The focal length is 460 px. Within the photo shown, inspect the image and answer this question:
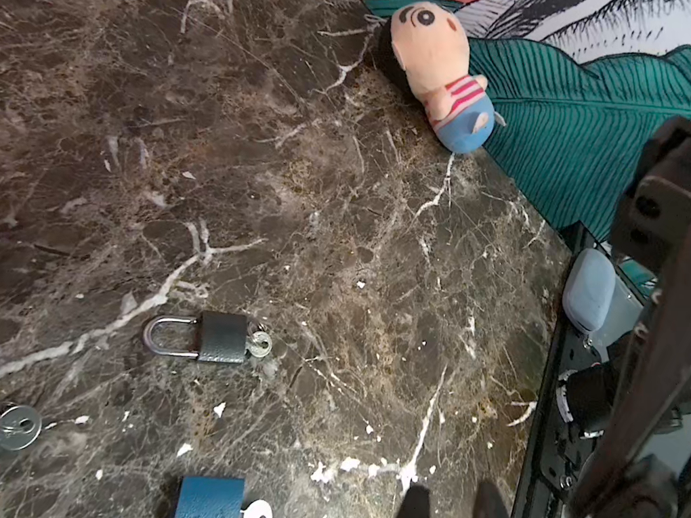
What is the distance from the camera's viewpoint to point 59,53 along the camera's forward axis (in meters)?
0.368

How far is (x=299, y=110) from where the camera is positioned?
46.3 centimetres

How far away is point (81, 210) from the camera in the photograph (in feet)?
1.090

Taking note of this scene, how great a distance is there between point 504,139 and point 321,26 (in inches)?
12.19

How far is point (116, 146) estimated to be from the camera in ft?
1.180

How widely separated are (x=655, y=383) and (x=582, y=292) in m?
0.511

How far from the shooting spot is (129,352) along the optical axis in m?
0.312

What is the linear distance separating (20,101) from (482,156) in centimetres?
47.2

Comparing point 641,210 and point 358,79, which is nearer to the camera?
point 641,210

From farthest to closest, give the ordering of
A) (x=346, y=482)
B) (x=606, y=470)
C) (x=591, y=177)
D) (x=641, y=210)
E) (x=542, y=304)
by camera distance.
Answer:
1. (x=591, y=177)
2. (x=542, y=304)
3. (x=346, y=482)
4. (x=641, y=210)
5. (x=606, y=470)

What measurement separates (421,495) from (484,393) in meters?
0.376

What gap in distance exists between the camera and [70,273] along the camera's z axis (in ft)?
1.031

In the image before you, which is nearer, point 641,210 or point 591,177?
point 641,210

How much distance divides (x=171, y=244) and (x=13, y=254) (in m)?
0.080

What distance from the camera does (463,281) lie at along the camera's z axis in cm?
48.6

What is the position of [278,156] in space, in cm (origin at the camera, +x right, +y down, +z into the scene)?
(-5.4, -8.6, 42.6)

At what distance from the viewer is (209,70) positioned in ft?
1.403

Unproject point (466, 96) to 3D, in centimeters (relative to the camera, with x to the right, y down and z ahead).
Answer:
(14.5, -18.1, 51.7)

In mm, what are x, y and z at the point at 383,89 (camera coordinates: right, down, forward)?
(50, -192, 549)

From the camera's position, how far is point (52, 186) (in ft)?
1.082

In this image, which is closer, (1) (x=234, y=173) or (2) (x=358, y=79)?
(1) (x=234, y=173)

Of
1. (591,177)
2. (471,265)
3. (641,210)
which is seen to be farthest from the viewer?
(591,177)

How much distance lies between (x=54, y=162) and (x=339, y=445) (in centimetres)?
25.6
